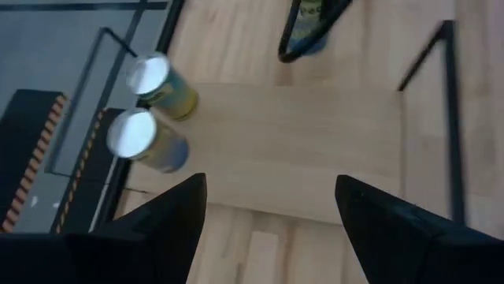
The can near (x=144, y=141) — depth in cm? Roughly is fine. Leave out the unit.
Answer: 32
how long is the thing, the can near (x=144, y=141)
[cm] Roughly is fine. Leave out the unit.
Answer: 11
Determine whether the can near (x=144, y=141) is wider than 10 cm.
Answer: no
